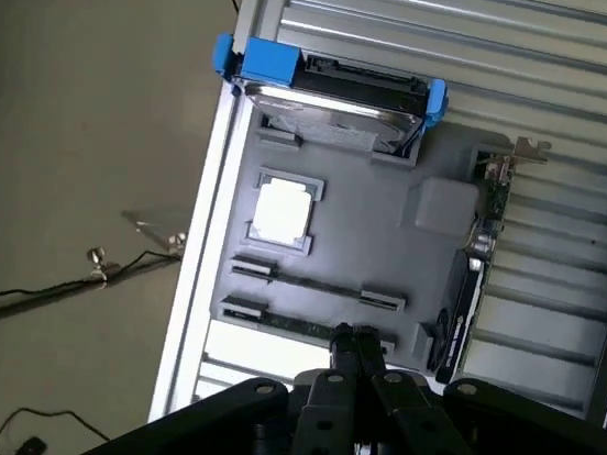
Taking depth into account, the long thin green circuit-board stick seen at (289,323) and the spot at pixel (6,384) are 1.399m apart.
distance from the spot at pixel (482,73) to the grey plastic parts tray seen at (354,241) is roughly 0.176m
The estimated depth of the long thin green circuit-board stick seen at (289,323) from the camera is 0.360m.
